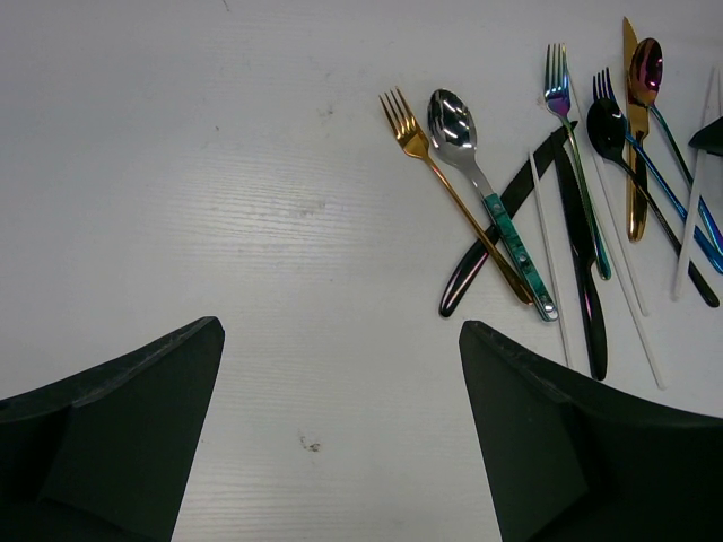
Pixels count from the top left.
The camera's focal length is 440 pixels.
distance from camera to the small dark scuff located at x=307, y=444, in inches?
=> Estimated at 13.2 in.
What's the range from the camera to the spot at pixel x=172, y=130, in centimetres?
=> Roughly 35.8 cm.
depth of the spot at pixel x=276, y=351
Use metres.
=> Looks like 0.342 m.
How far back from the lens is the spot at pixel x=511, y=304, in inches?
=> It's 14.3 in away.
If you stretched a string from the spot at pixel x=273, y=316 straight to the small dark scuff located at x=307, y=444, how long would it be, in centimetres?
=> Around 10.1 cm, point to point.
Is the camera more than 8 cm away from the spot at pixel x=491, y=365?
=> yes
